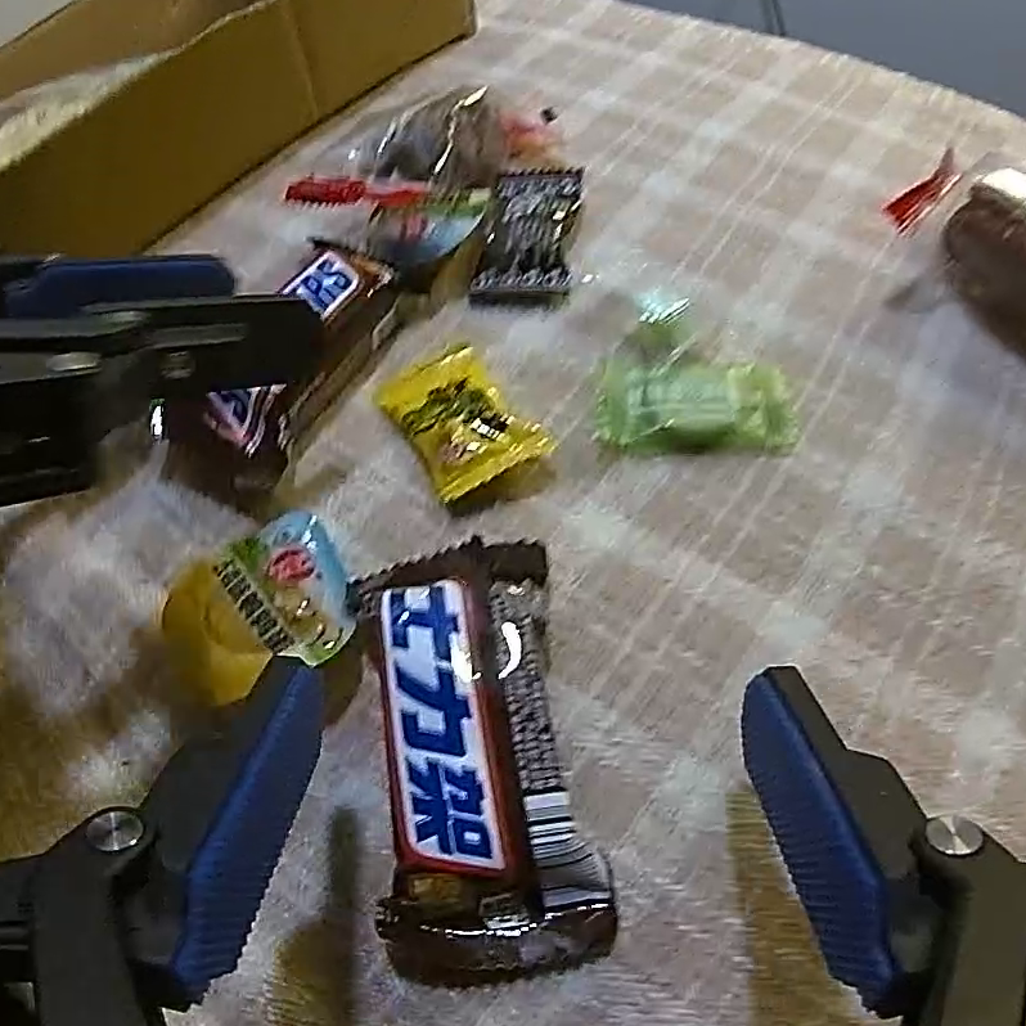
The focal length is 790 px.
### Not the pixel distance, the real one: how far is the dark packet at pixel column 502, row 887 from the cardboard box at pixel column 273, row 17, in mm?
Approximately 275 mm.

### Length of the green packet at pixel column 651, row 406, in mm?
It comes to about 48 mm.

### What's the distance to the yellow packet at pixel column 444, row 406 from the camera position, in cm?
Depth: 19.1 cm.

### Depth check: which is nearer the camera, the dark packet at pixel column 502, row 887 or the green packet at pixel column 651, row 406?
I'd say the dark packet.

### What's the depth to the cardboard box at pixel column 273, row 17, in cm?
About 23.9 cm.

